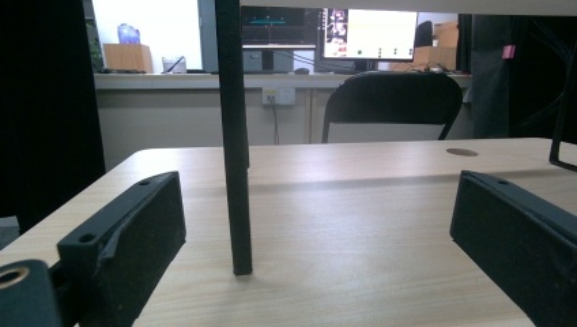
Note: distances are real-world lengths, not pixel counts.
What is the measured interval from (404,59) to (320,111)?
2.330 feet

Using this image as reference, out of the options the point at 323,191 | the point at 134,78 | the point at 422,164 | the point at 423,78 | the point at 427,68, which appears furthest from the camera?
the point at 427,68

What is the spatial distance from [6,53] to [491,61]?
6.267ft

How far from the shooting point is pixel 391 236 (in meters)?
0.251

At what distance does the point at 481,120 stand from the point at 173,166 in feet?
4.763

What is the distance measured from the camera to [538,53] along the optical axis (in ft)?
4.145

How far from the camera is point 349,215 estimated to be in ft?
0.940

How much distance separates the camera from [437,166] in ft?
1.397

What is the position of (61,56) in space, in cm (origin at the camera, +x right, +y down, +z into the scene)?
(-82.7, -38.9, 106.5)

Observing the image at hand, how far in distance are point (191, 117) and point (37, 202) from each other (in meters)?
0.711

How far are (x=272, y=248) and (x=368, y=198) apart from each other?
138mm

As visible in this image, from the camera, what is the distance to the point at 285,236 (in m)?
0.251

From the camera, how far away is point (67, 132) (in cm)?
111.7

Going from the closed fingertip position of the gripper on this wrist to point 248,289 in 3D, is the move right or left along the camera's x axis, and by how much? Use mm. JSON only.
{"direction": "left", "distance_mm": 36}

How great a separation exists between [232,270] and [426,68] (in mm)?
2193

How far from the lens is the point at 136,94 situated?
4.696 ft

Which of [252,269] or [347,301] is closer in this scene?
[347,301]

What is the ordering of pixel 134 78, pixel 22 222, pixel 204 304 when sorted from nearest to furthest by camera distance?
pixel 204 304 → pixel 22 222 → pixel 134 78

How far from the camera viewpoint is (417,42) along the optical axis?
2.017 m

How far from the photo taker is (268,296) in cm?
18.5

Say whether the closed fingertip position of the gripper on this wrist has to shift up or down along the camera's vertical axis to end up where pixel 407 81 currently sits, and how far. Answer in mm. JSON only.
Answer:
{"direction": "up", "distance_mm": 256}

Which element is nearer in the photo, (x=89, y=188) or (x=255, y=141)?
(x=89, y=188)

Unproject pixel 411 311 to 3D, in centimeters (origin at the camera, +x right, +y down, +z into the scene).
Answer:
(7.3, 8.8, 17.4)

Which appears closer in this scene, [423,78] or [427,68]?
[423,78]

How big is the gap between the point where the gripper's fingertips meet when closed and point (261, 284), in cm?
11.3

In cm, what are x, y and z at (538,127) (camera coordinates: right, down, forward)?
(109.1, -15.9, 128.2)

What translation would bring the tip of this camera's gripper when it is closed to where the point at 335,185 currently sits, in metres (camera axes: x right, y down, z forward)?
(0.047, 0.020, 0.245)
